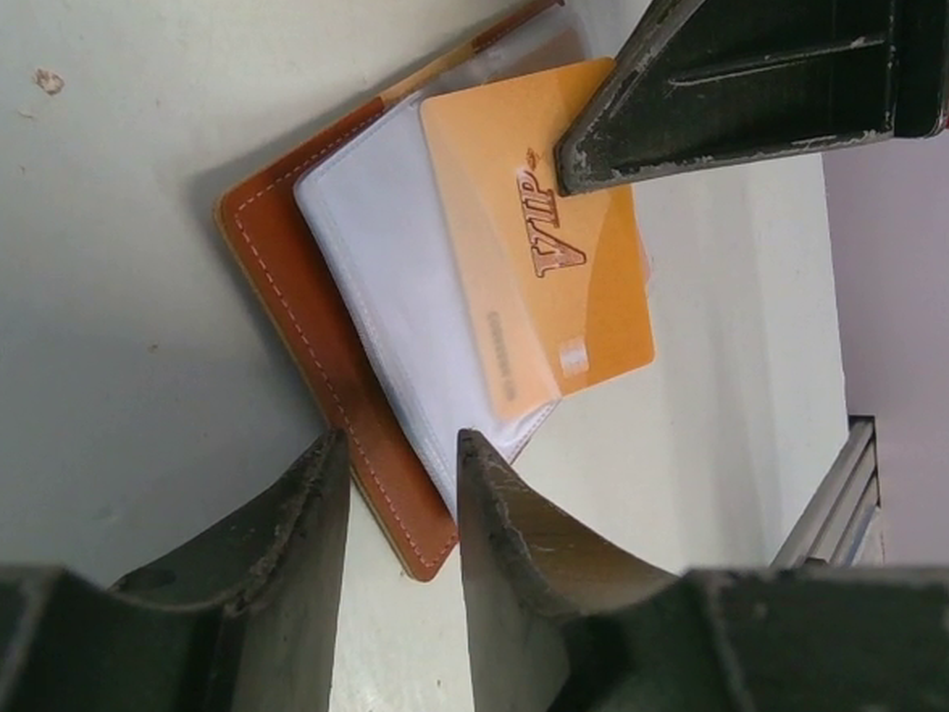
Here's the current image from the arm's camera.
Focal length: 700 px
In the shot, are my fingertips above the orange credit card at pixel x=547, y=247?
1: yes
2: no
2
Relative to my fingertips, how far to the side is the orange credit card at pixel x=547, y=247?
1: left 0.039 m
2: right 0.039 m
2
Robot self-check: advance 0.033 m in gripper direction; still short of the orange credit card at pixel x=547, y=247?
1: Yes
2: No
1
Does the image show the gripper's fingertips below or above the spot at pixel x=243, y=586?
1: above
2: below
1
